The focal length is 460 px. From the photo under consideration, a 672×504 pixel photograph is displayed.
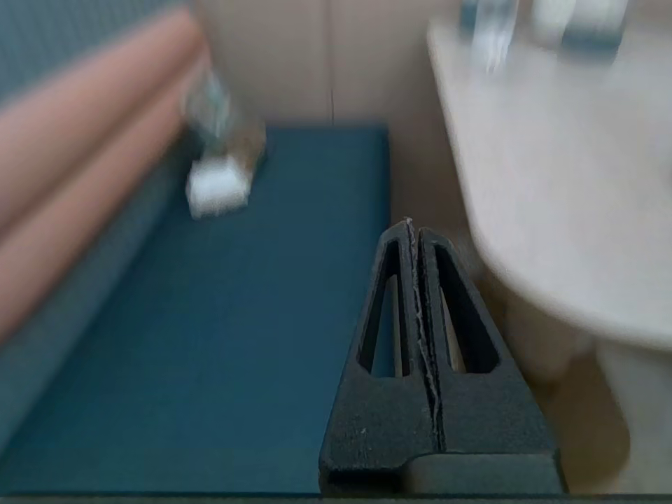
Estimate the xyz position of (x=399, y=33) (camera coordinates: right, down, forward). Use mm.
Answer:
(188, -641, 1333)

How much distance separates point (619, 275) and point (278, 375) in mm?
490

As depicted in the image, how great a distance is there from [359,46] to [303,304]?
0.908m

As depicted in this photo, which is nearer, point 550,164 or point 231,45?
point 550,164

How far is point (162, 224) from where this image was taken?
105.3 cm

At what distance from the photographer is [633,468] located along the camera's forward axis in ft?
3.110

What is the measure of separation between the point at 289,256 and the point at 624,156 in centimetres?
60.8

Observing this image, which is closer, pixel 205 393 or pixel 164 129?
pixel 205 393

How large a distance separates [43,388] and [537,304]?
0.715m

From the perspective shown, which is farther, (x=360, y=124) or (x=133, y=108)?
(x=360, y=124)

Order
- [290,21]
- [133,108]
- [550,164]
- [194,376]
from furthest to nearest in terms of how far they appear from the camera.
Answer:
[290,21] > [133,108] > [194,376] > [550,164]

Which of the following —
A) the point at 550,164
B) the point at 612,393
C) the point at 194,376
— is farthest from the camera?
the point at 612,393

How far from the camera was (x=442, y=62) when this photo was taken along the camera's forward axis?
0.925m

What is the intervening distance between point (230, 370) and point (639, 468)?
909 mm

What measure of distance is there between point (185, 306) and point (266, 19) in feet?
3.004

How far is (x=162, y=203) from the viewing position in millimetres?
1072

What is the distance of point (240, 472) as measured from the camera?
594 mm

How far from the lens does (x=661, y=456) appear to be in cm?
96.4

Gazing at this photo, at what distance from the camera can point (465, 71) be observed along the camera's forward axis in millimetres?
882

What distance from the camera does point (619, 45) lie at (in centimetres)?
99.2

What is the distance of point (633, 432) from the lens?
3.310 feet

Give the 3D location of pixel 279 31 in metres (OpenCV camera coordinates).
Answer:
(-0.161, -0.643, 1.356)

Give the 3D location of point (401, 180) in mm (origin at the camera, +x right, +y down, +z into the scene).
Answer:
(238, -255, 1635)
